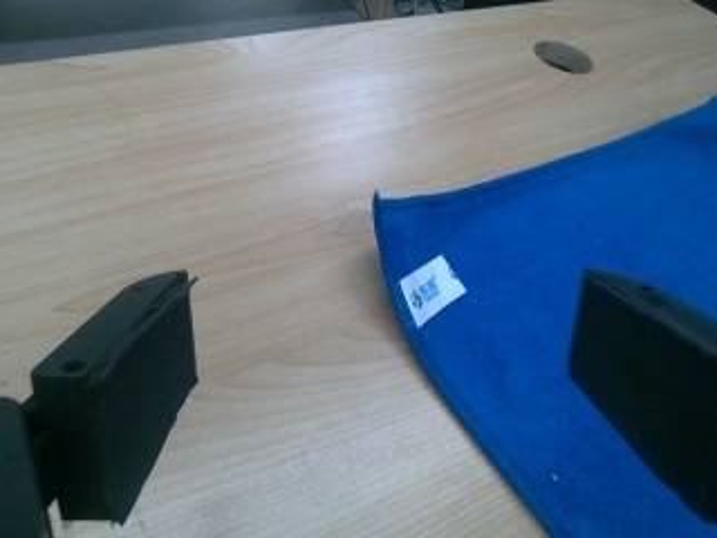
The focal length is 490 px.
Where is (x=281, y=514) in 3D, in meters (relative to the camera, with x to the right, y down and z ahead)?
(-0.026, 0.081, 0.158)

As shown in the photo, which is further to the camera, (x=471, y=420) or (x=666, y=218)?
(x=666, y=218)

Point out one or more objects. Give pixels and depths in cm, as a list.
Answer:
- blue cloth [617, 225]: 27.8 cm
- white label [433, 290]: 21.7 cm

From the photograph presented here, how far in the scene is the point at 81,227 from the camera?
21.2 cm

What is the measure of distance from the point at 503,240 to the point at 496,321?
51 mm

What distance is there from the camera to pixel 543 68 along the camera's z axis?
380 mm

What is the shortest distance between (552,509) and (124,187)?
0.750 feet

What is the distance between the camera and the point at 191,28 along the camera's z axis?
1406mm

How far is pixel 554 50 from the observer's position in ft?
1.33

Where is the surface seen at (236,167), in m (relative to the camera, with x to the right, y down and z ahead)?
(-0.065, -0.054, 0.253)

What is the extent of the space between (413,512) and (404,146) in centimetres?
19.8

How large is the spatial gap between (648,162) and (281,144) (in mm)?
235

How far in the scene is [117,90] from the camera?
0.901 ft

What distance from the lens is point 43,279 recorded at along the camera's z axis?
0.632ft

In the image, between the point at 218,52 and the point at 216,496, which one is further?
the point at 218,52

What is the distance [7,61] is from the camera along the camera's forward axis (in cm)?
116.9

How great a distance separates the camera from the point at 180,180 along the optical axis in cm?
24.0

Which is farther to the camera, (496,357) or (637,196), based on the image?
(637,196)
